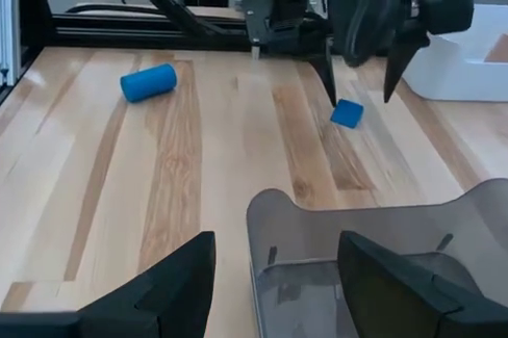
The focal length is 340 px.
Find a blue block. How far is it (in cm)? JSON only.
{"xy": [348, 113], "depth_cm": 39.3}
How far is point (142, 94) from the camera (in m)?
0.40
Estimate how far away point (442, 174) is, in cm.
35.3
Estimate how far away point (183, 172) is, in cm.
33.0
